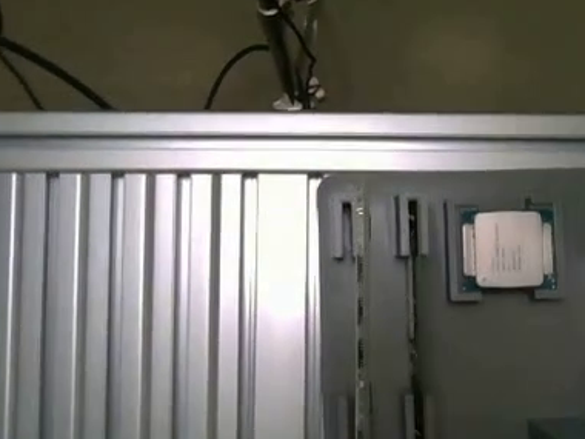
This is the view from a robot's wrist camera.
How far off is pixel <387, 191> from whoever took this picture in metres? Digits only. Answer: 0.357
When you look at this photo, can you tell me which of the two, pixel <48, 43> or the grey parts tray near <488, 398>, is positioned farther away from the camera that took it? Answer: pixel <48, 43>
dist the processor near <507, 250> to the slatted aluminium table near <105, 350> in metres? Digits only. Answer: 0.241
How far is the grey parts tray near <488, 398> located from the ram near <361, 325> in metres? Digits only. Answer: 0.084
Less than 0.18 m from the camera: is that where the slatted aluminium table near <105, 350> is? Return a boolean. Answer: false
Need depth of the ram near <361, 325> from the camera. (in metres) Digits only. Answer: 0.346
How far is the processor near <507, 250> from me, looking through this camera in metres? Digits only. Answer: 0.333
